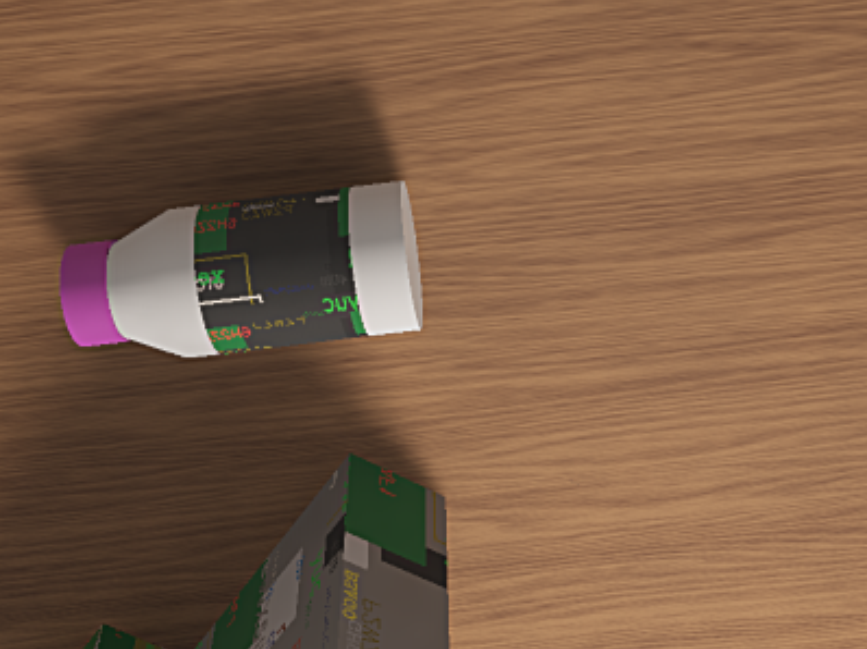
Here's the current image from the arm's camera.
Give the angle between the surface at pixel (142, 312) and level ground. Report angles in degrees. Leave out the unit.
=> 27
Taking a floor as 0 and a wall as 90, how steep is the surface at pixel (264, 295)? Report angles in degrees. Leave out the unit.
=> 16
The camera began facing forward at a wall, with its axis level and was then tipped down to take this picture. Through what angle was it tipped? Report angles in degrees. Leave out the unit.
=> 54
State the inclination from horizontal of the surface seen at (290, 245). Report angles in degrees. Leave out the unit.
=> 51
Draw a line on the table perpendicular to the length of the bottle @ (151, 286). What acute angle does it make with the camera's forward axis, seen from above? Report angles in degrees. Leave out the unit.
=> 8
